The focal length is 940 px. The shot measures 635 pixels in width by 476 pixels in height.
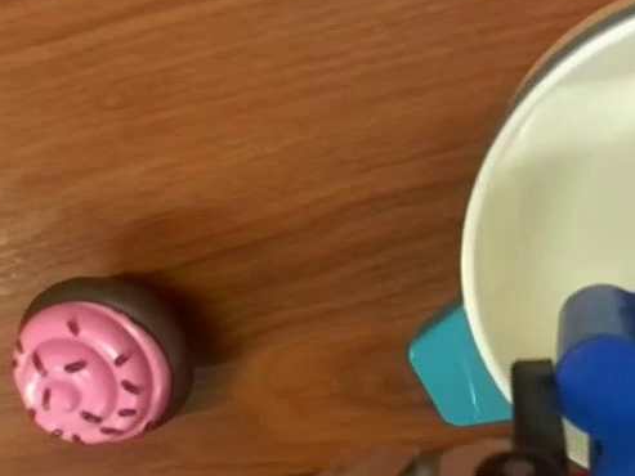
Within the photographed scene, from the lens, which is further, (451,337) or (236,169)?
(236,169)

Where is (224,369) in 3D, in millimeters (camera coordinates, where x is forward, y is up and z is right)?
(313, -43, -29)

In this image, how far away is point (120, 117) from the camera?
11.49 inches

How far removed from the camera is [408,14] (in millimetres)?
261

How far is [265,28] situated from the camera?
27.2cm

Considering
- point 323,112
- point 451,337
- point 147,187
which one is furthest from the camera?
point 147,187

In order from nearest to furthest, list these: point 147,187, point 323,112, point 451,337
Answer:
1. point 451,337
2. point 323,112
3. point 147,187

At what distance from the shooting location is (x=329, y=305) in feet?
0.970

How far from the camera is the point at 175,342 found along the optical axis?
28.3cm

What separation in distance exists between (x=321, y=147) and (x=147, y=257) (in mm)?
67

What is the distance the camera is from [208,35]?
0.277m

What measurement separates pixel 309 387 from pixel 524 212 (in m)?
0.105

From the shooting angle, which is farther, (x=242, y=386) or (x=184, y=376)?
(x=242, y=386)

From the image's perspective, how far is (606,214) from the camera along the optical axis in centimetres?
24.9

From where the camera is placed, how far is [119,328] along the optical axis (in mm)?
271

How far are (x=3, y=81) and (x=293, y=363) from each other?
0.377 feet

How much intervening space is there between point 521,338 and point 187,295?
0.118 meters

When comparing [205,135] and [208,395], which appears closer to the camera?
[205,135]

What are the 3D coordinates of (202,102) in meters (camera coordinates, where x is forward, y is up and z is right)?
(0.284, 0.038, -0.031)

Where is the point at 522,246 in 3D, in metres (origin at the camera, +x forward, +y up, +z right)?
(0.235, -0.002, 0.051)

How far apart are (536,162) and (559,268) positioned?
0.105ft

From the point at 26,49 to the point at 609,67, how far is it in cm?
16.4

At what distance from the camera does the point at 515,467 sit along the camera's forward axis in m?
0.121
